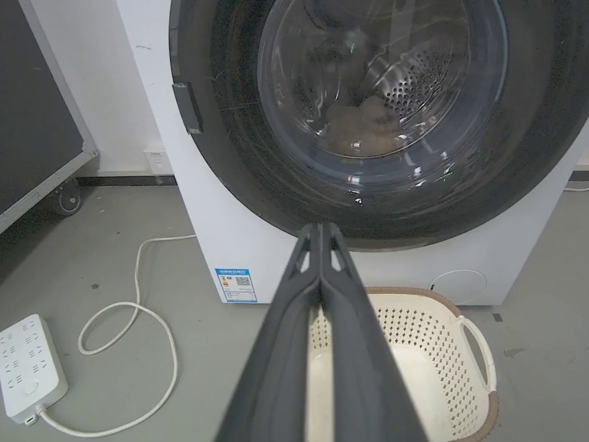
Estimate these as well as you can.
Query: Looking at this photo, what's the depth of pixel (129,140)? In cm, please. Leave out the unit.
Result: 111.2
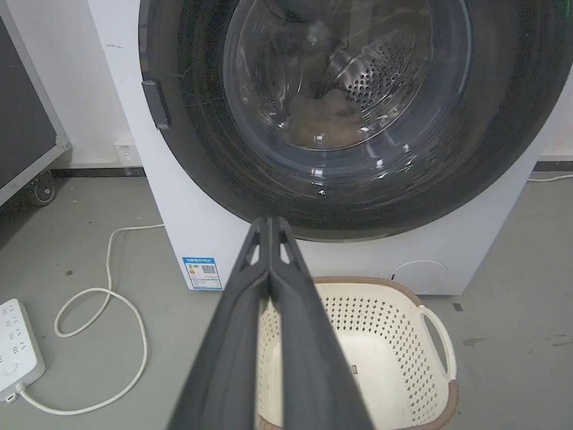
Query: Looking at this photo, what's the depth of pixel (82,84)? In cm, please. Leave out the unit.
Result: 92.5
